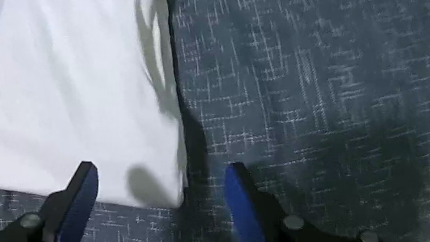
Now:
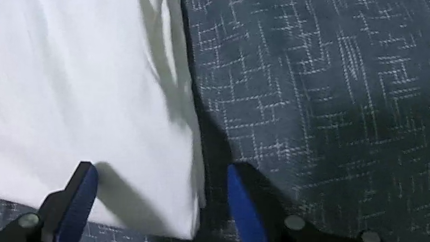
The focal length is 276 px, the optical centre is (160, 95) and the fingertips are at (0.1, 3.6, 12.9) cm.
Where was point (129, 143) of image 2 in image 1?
[128, 137]
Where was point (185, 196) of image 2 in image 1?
[170, 175]
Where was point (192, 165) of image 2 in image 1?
[177, 152]
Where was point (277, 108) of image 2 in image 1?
[244, 106]
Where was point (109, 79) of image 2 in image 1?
[109, 83]
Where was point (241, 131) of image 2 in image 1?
[214, 123]
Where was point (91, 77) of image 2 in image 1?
[93, 81]
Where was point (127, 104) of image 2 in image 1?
[124, 102]
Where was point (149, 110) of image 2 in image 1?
[144, 108]
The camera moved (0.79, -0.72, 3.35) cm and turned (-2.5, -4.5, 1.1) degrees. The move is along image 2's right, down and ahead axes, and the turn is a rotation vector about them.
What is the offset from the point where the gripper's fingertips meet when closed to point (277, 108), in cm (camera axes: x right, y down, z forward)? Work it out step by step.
Match in image 1: (244, 106)
Lens distortion: small
Corrected for the turn = (244, 106) rotated by (2.5, 4.5, -1.1) degrees = (268, 92)
Disparity in y = 92 - 108 = -16 px
Pixels from centre = 92 - 95 = -3 px
Depth = (focal length * move down - pixels from centre * move ahead) / disparity = (276 * (-0.72) - (-3) * 3.35) / (-16) = (-198.72 - (-10.05)) / (-16) = -188.67 / (-16) = 11.8 cm
Right of the camera ~ 5.4 cm
Down from the camera ~ 0.6 cm
Offset = (right, down, depth) - fingertips = (5.4, 0.6, 11.8) - (0.1, 3.6, 12.9) = (5.3, -3.0, -1.1) cm
Would closing now pinch that exact spot? no
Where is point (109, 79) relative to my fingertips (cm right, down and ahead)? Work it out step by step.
Match in image 1: (109, 83)
Lens distortion: small
Corrected for the turn = (109, 83) rotated by (2.5, 4.5, -1.1) degrees = (131, 72)
Disparity in x = 131 - 109 = 22 px
Pixels from centre = 131 - 160 = -29 px
Depth = (focal length * move right - pixels from centre * move ahead) / disparity = (276 * 0.79 - (-29) * 3.35) / 22 = (218.04 - (-97.15)) / 22 = 315.19 / 22 = 14.3 cm
Right of the camera = (x - centre x) * depth / focal length = (109 - 160) * 14.3 / 276 = -2.6 cm
Down from the camera = (y - centre y) * depth / focal length = (79 - 95) * 14.3 / 276 = -0.8 cm
Offset = (right, down, depth) - fingertips = (-2.6, -0.8, 14.3) - (0.1, 3.6, 12.9) = (-2.7, -4.4, 1.4) cm
Would closing now pinch that exact spot? no
